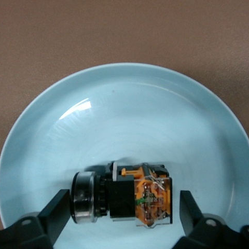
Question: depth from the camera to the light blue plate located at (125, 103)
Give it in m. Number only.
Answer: 0.15

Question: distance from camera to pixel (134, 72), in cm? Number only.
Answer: 13

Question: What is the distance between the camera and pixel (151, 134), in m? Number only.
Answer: 0.15

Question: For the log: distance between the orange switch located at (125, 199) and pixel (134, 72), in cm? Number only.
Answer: 8

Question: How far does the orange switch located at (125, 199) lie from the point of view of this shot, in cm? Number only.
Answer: 13

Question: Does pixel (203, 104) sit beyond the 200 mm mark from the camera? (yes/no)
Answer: no

